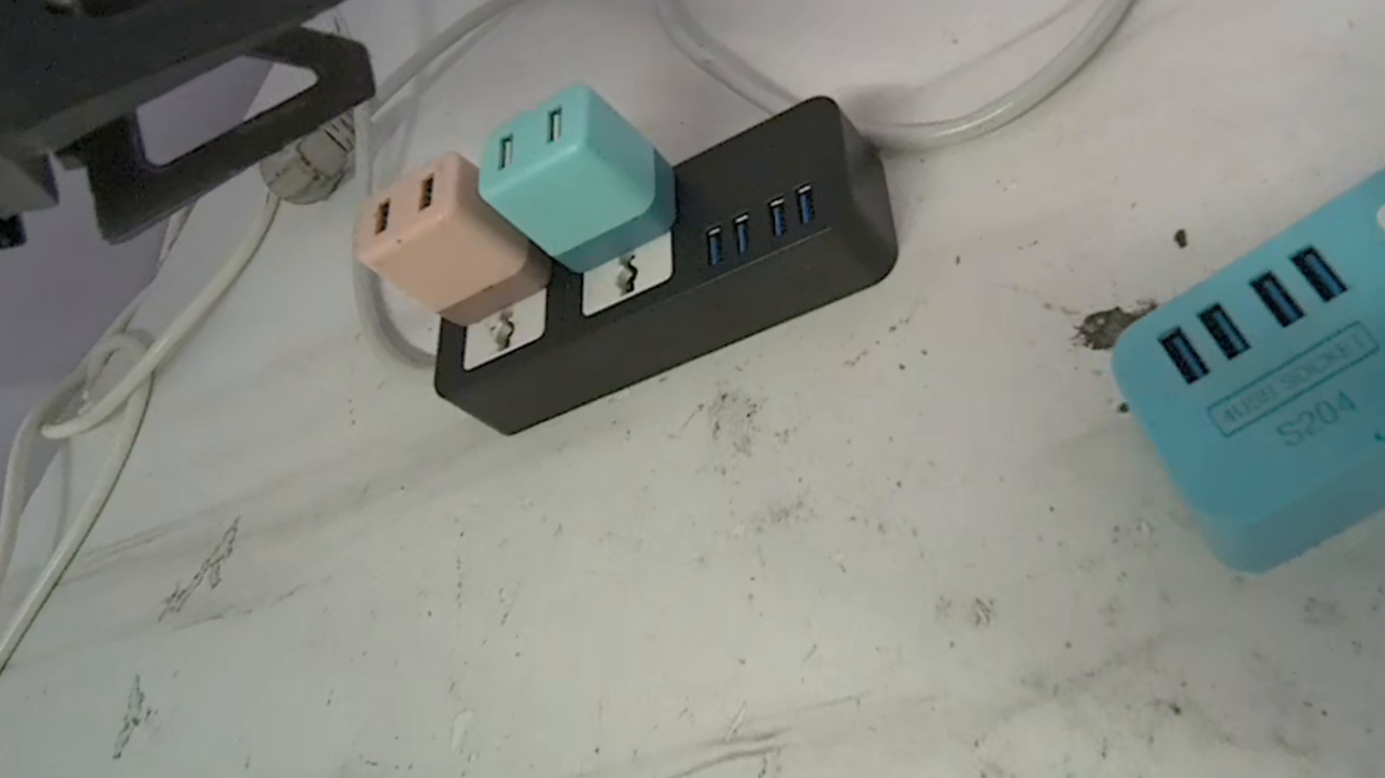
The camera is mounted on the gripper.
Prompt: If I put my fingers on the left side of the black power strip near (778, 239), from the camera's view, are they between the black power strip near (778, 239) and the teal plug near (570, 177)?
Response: yes

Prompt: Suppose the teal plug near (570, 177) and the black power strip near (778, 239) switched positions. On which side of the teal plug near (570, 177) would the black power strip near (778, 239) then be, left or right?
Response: left

